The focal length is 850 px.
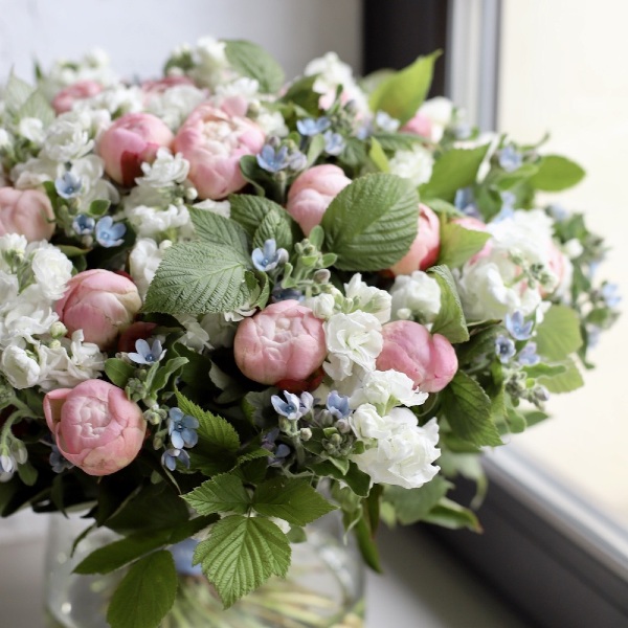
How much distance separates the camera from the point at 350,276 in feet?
1.65

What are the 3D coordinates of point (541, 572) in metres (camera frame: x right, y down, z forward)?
(0.19, 0.22, 0.72)

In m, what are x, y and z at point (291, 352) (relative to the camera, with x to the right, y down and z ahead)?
(-0.01, 0.02, 0.42)

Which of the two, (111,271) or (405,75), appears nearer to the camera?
(111,271)

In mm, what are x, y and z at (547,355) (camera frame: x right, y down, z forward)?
(150, 27, 547)

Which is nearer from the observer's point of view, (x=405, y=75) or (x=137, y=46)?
(x=405, y=75)

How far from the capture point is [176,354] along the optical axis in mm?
430

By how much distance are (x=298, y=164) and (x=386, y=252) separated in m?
0.07

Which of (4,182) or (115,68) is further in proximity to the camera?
(115,68)

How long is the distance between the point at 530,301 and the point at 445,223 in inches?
2.7

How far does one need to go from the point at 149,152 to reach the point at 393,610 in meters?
0.48

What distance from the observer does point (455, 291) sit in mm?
448

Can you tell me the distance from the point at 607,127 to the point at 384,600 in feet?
1.55

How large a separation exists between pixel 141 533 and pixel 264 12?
63 cm

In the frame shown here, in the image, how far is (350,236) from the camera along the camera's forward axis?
0.48 metres

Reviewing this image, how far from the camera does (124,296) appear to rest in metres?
0.44

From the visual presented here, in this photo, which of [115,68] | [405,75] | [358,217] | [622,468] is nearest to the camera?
[358,217]

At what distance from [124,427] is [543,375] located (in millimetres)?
251

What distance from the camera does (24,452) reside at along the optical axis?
1.46ft

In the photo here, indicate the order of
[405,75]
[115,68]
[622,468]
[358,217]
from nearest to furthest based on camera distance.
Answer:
[358,217] → [405,75] → [622,468] → [115,68]

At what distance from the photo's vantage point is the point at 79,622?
2.09 ft

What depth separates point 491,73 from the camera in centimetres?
88

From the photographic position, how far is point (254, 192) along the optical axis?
0.52 meters
